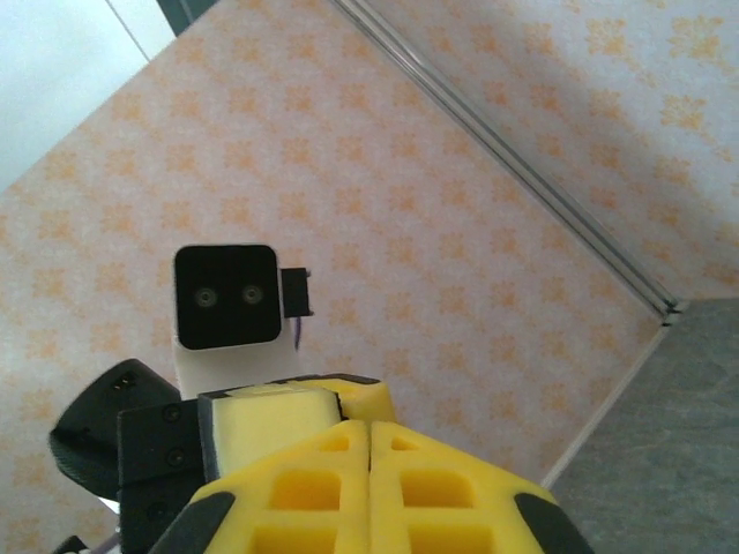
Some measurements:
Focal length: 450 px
which of the surface at (283, 209) and the surface at (629, 90) does the camera see from farther away
Return JSON.
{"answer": "surface at (283, 209)"}
Judging from the image, how far is the surface at (56, 275) from the surface at (154, 297)? (in centimetres) Return JSON.
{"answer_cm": 15.4}
How far would I have to move to get from the surface at (353, 60) to the surface at (283, 209) in a straight line? (in centimetres) Return JSON.
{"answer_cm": 29.4}
How long would a straight line from the surface at (629, 90) to the surface at (17, 353) be? (in centimetres) Return JSON.
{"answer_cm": 93.8}
For this image, determine the depth of the surface at (17, 353). (in centimetres) Return JSON.
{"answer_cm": 68.9}
How far from the camera would you say the surface at (353, 60) is? (in centimetres) Return JSON.
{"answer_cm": 79.1}
Give me the depth of the surface at (154, 297). (in centimetres) Return JSON.
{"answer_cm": 72.0}
what depth is the surface at (426, 320) at
(in centimetres) Return JSON.
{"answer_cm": 76.9}
